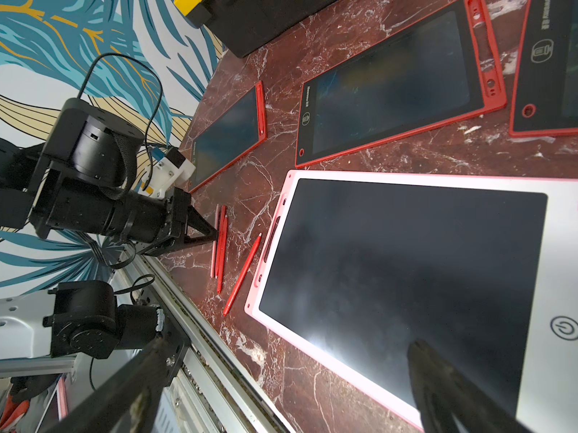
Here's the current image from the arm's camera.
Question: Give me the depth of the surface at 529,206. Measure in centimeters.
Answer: The depth is 18.1 cm.

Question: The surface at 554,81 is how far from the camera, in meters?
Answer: 0.194 m or so.

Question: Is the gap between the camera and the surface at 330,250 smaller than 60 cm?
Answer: yes

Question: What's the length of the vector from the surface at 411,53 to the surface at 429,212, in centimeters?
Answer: Best guess: 18.3 cm.

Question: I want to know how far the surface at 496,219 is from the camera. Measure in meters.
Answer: Around 0.190 m.

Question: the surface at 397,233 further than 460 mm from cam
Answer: no

